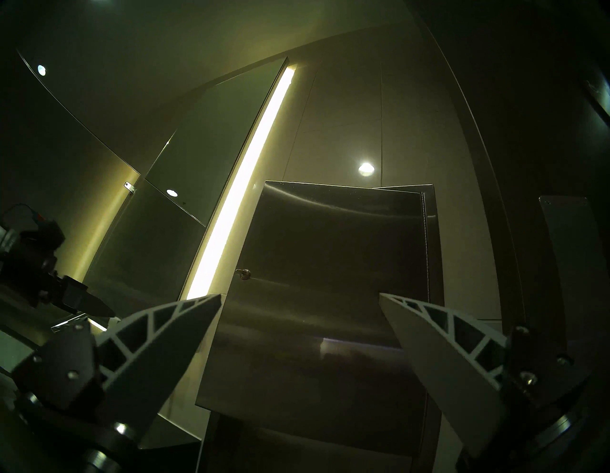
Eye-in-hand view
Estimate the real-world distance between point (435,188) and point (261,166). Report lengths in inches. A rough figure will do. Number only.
22
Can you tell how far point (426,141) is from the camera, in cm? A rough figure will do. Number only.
60
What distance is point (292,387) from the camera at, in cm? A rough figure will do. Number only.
42
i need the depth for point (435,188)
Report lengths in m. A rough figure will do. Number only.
0.52
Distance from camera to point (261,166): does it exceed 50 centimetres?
yes
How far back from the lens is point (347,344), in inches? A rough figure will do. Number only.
17
